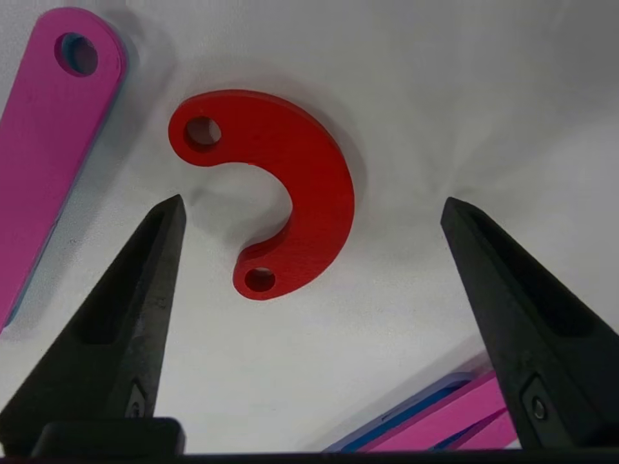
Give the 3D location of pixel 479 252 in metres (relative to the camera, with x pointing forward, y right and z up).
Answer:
(0.104, 0.041, -0.005)

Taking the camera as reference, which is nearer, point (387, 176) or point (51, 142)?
point (51, 142)

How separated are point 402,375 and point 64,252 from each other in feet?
0.459

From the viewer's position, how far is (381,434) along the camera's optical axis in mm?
189

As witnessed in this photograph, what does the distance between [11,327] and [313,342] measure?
11.4cm

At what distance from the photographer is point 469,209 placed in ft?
0.385

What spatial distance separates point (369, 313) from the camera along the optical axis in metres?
0.158

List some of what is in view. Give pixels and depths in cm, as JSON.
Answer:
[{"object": "red C-shaped curve", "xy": [320, 189], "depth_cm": 12.0}]

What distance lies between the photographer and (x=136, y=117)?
0.366 feet

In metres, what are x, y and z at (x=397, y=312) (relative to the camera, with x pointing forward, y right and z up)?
(0.159, 0.033, -0.030)

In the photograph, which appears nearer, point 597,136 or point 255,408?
point 597,136

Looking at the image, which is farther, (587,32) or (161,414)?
(161,414)

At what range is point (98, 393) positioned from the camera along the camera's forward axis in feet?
0.214

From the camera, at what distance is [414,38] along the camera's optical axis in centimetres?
10.8

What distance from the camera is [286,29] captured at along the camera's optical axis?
0.341 feet

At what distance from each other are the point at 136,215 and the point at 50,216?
0.079ft

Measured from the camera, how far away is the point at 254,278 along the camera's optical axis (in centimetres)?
14.0
